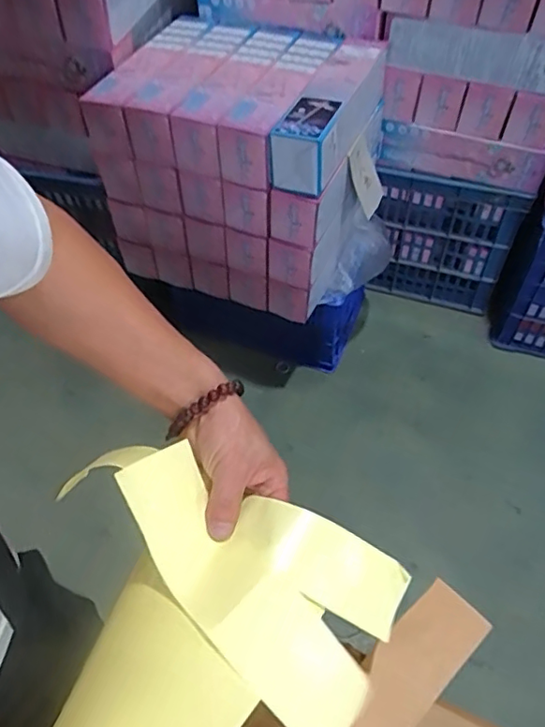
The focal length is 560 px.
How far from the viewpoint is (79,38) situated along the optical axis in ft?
3.73

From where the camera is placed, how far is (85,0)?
107.7cm

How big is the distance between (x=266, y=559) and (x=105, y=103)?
1.01m

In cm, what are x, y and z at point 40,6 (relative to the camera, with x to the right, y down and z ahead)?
(-46.8, -72.1, 112.6)

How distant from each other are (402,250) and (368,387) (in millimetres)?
443

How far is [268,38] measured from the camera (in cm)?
127.3

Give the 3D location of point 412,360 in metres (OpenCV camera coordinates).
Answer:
(0.407, -0.010, 1.621)

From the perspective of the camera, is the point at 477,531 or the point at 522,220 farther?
the point at 522,220

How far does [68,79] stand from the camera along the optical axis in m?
1.25

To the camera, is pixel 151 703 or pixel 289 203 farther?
pixel 289 203

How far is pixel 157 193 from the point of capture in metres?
1.21

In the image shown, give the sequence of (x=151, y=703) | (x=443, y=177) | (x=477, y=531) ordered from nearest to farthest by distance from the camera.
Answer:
(x=151, y=703) → (x=477, y=531) → (x=443, y=177)

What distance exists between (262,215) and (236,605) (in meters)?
0.88

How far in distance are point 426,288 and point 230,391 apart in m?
1.43

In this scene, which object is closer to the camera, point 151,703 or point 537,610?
point 151,703

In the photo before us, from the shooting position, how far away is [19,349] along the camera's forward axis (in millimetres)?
1461

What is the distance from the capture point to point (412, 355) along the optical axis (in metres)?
1.63

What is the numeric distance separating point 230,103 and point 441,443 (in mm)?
958

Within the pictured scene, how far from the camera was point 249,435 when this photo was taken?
0.42m

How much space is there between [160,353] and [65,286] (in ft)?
0.28

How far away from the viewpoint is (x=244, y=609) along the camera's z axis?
365mm

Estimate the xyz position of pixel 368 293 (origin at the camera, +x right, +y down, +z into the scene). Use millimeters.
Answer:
(306, -222, 1778)

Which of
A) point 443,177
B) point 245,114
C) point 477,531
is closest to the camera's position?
point 245,114
